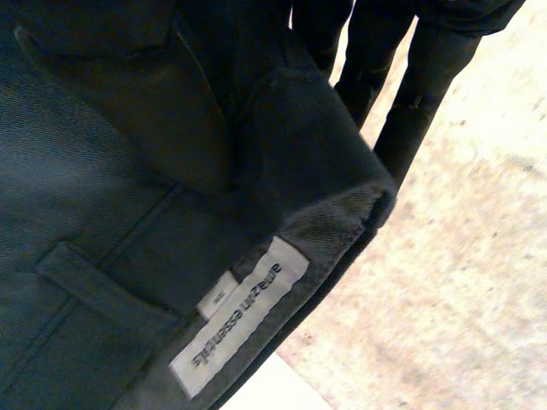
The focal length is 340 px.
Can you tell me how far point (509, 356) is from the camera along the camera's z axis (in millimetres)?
548

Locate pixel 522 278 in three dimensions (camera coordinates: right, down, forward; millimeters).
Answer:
(410, 125, 542)

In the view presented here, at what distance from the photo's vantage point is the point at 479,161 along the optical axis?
56.4 cm

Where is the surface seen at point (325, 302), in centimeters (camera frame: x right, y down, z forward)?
(10.9, 20.1, 67.3)

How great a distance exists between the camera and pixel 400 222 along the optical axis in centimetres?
61.6

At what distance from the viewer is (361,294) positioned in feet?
2.113

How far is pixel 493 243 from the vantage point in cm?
55.7

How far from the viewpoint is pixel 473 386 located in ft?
1.863

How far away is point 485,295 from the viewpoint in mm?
562

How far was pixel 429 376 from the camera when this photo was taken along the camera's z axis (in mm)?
593

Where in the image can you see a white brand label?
(238,316)

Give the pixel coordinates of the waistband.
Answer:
(326, 171)

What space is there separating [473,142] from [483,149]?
1.9 cm

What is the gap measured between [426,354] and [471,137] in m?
0.391

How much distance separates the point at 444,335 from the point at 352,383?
0.649ft

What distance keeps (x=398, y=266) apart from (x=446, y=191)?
0.157 metres
